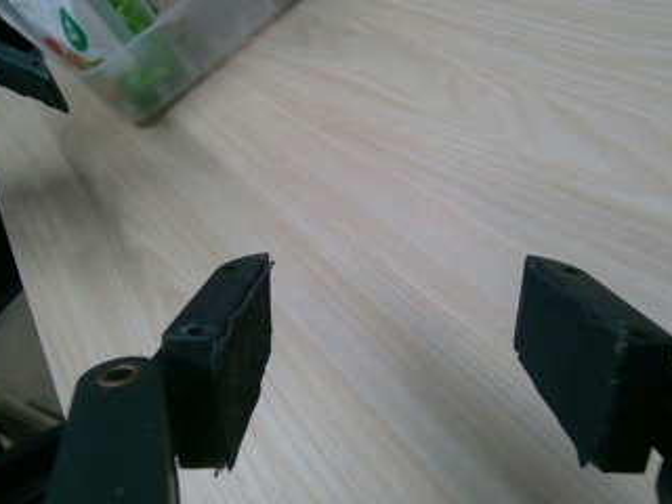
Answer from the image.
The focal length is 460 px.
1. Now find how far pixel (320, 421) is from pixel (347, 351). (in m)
Approximately 0.027 m
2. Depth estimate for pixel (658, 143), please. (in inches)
Approximately 6.8 in
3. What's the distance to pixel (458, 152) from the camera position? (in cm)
Approximately 20.9 cm
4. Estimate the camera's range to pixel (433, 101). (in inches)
Approximately 9.2 in
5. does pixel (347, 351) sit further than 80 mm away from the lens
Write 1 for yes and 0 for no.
1
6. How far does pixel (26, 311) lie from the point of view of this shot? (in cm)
Approximately 39.7 cm
